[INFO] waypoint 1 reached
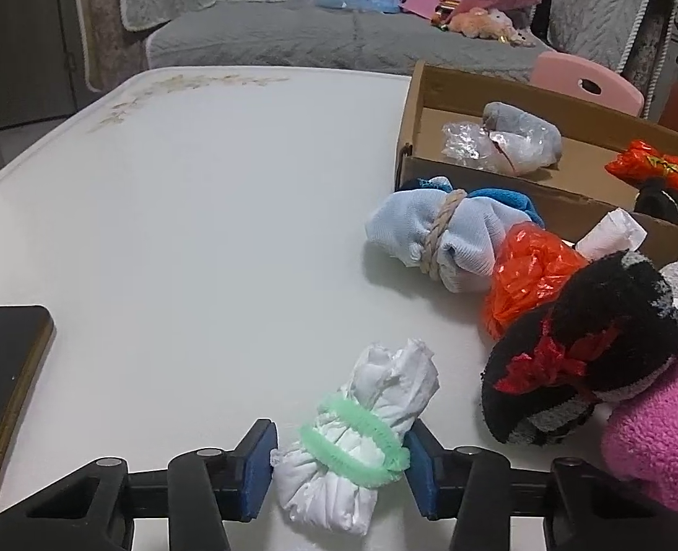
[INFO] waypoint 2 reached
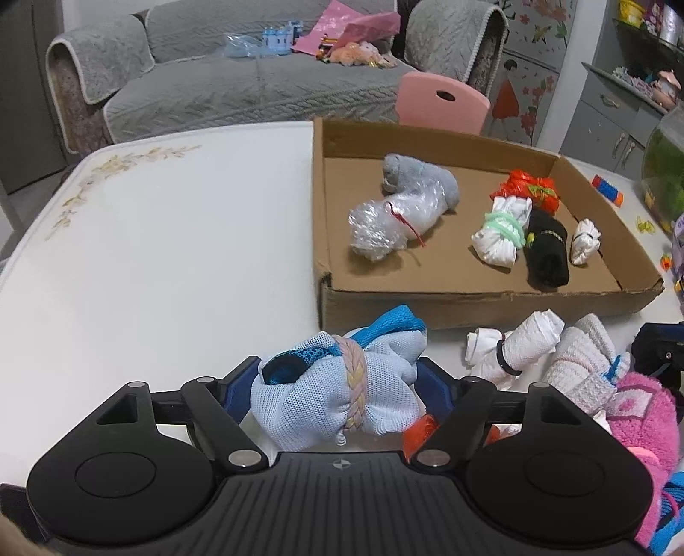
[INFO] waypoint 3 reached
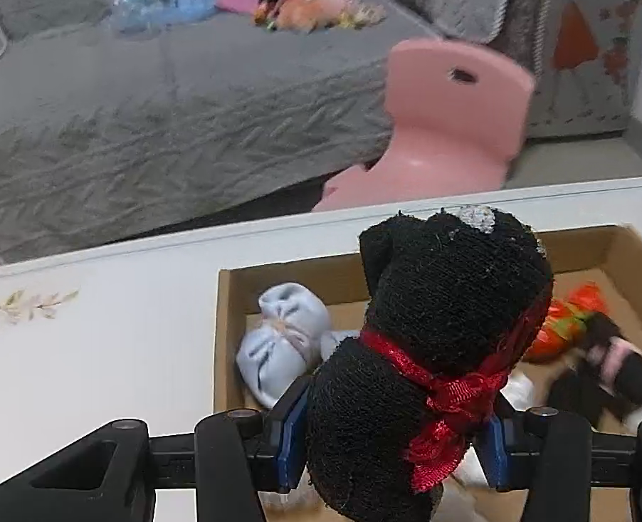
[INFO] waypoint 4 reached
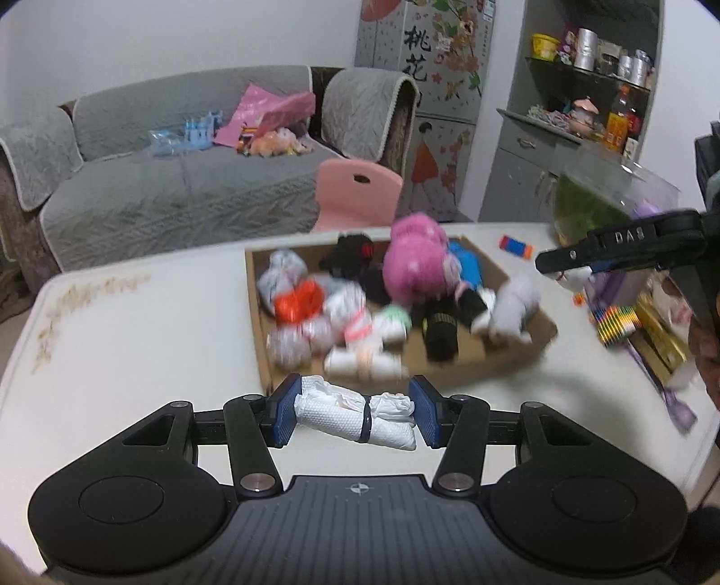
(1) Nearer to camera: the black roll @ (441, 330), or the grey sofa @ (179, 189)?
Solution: black roll
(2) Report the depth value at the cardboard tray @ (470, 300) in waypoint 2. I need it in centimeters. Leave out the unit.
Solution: 16.3
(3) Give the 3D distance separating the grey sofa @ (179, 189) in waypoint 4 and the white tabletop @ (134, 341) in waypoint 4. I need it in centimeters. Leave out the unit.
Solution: 79.7
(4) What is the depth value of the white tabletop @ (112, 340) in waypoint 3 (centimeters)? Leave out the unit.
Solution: 39.2
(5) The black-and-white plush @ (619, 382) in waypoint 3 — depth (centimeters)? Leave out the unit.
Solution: 28.5
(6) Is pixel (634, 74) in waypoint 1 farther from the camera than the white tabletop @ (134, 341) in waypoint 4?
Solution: Yes
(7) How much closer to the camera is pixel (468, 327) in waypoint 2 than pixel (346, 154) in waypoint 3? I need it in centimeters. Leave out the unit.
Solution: 92.2
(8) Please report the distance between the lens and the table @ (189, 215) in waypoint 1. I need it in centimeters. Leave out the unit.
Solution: 27.6
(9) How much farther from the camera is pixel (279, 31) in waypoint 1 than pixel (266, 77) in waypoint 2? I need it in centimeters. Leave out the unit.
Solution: 24.0
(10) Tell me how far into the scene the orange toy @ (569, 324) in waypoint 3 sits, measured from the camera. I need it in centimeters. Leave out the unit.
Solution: 32.7
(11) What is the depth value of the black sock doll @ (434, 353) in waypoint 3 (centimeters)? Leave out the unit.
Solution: 11.0
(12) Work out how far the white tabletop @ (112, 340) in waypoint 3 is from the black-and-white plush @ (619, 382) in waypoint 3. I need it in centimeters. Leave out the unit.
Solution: 36.2
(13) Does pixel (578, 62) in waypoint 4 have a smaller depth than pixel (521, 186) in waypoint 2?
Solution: No
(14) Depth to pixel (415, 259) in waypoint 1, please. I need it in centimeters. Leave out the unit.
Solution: 21.3
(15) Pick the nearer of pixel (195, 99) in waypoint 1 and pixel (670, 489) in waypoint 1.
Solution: pixel (670, 489) in waypoint 1
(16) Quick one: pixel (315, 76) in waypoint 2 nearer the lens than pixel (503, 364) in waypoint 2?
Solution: No
